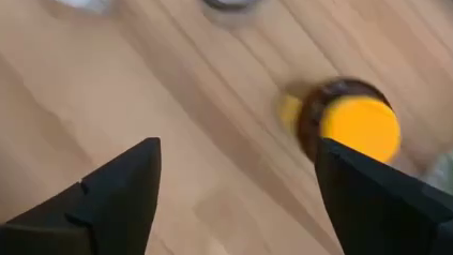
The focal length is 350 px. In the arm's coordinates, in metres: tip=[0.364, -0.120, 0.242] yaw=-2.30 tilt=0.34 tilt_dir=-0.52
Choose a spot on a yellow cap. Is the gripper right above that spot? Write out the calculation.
Yellow cap: at (360, 124)
Going straight down, the gripper lands at: (238, 102)
Error right in the picture ≈ 0.078 m
Error up in the picture ≈ -0.006 m
Picture right, in the arm's axes = (cos(yaw), sin(yaw)) = (cos(-2.30), sin(-2.30)) = (-0.666, -0.746)
Picture up, in the arm's axes = (-sin(yaw), cos(yaw)) = (0.746, -0.666)
Move = error right × picture right + error up × picture up = 0.078 × (-0.666, -0.746) + (-0.006) × (0.746, -0.666) = (-0.056, -0.054) m
New position = tip + move = (0.364, -0.120) + (-0.056, -0.054) = (0.308, -0.174) m
Length of the move = √((-0.056)² + (-0.054)²) = 0.078 m
Lined up (within 0.02 m)? 0.078 ≥ 0.02, so no
